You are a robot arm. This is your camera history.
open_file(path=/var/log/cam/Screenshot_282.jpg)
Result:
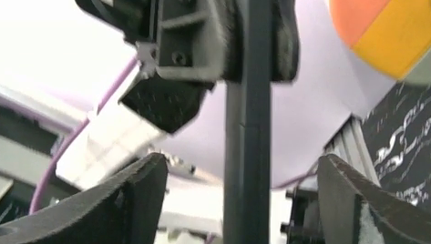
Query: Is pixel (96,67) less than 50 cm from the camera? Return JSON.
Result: {"estimate": false}
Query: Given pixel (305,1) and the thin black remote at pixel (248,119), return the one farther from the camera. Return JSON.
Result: {"estimate": "pixel (305,1)"}
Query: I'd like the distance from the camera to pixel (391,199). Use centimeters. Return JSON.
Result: {"estimate_cm": 9.3}
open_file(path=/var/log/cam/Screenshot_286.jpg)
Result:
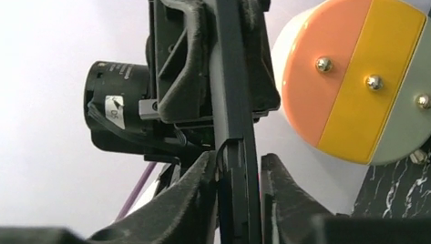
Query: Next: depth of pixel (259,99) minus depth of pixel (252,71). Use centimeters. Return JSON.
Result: {"estimate_cm": 2.7}
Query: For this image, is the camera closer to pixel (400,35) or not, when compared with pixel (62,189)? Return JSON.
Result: {"estimate": true}
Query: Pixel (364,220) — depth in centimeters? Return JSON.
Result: {"estimate_cm": 3.4}
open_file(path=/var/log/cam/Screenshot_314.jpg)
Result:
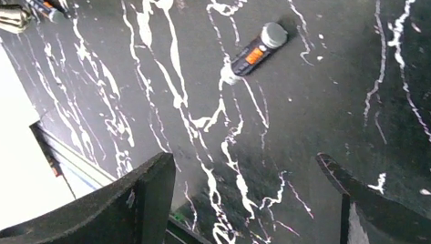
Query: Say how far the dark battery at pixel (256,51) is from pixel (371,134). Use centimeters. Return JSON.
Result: {"estimate_cm": 5.7}
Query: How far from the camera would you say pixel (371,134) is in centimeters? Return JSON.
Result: {"estimate_cm": 15.0}
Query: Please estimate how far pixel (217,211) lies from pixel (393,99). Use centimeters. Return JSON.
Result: {"estimate_cm": 18.4}
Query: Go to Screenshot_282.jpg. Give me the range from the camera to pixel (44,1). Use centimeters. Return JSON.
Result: {"estimate_cm": 70.2}
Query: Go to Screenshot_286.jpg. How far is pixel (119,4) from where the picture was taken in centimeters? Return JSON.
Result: {"estimate_cm": 67.9}
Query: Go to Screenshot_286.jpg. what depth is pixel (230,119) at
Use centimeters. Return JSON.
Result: {"estimate_cm": 13.3}
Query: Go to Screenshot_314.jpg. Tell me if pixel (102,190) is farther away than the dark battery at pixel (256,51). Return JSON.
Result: {"estimate": false}
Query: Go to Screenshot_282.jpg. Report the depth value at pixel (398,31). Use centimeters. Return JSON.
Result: {"estimate_cm": 45.2}
